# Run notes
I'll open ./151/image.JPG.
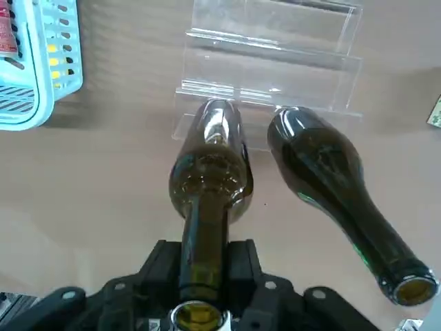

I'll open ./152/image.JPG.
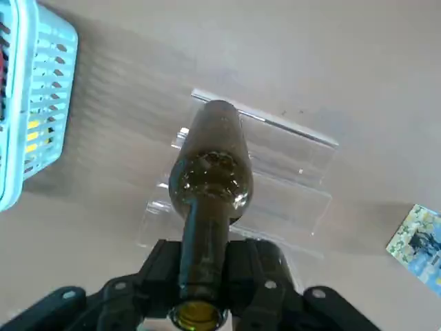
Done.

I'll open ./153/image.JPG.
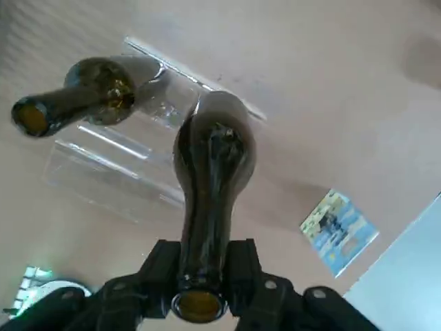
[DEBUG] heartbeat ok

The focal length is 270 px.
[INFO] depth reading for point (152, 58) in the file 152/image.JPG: 46.9 centimeters.
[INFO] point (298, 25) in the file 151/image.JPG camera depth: 48.6 centimeters.
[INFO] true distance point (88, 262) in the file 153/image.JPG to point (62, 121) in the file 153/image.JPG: 56.6 centimeters.
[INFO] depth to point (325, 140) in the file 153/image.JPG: 56.3 centimeters.
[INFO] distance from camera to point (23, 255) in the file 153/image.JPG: 62.6 centimeters.
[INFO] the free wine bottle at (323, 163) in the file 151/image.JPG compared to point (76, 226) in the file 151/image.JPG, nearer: The free wine bottle at (323, 163) in the file 151/image.JPG.
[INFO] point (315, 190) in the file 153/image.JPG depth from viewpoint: 60.6 centimeters.
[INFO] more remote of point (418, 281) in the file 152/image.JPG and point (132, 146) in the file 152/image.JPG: Point (418, 281) in the file 152/image.JPG.
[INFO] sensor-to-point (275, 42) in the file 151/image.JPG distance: 49.8 centimeters.
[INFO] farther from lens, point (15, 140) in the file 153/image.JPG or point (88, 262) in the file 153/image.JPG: Point (88, 262) in the file 153/image.JPG.
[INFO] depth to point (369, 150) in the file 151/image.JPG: 58.6 centimeters.
